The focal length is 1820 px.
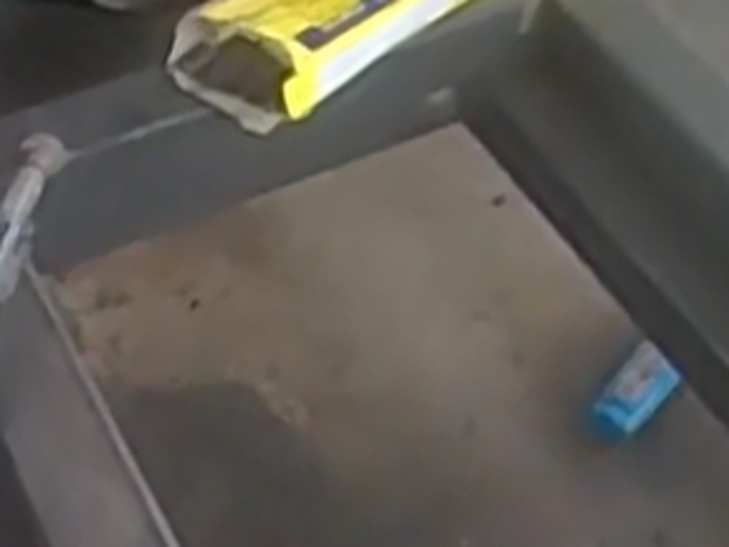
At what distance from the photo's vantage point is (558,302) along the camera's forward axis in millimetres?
889

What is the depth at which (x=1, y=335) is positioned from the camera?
0.70 m

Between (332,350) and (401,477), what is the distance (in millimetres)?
81

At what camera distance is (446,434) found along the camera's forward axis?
0.84m

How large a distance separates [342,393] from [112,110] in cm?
18.4

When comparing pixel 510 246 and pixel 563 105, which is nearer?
pixel 563 105

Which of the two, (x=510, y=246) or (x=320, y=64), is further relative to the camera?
(x=510, y=246)

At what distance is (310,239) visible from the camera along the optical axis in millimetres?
920

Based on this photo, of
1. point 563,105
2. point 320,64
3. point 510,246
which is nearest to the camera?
point 320,64

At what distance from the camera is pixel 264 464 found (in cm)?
85.2

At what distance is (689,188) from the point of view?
77.3 centimetres

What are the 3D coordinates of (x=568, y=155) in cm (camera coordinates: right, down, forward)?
(9.0, -5.2, 81.0)

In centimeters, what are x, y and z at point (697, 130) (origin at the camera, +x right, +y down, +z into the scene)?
(14.4, -6.2, 79.1)

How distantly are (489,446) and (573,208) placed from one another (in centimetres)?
11.5

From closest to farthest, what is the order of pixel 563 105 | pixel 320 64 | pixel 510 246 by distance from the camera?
1. pixel 320 64
2. pixel 563 105
3. pixel 510 246

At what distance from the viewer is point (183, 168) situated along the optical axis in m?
0.79

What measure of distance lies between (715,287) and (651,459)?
0.338 ft

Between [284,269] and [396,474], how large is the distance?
0.424 feet

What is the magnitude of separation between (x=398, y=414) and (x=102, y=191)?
181 millimetres

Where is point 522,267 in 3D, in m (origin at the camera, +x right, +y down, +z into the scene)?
(0.078, -0.003, 0.901)

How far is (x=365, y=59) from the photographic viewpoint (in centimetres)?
79.0

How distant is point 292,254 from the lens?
91.4cm

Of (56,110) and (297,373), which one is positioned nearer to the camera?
(56,110)
